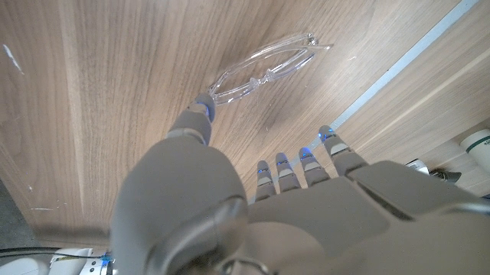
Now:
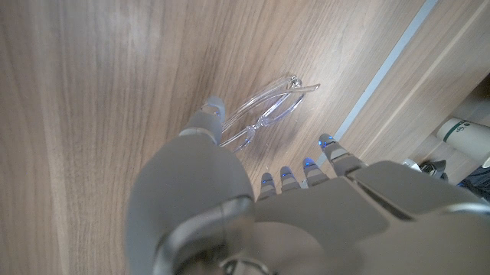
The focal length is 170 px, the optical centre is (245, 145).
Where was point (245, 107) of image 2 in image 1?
[254, 56]
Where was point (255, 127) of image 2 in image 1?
[260, 81]
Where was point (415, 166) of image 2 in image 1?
[424, 169]
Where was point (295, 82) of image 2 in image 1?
[312, 41]
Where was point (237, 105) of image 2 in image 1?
[247, 53]
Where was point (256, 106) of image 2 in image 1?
[266, 58]
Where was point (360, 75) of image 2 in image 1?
[388, 49]
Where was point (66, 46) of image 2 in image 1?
out of view
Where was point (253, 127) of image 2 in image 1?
[259, 81]
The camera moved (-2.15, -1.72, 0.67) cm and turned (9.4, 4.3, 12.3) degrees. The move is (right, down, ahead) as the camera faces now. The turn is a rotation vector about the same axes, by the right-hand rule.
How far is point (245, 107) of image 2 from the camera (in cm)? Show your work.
In image 1: (254, 56)
Lens distortion: small, but non-square pixels can throw off triangulation
Depth ≈ 20.5 cm
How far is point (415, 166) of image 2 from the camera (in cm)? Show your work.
In image 1: (424, 169)
Lens distortion: small
Corrected for the turn = (424, 169) rotated by (-9.4, -4.3, -12.3) degrees = (406, 159)
Parallax in x = 406 − 415 = -9 px, too small to triangulate
Depth ≈ 47.9 cm
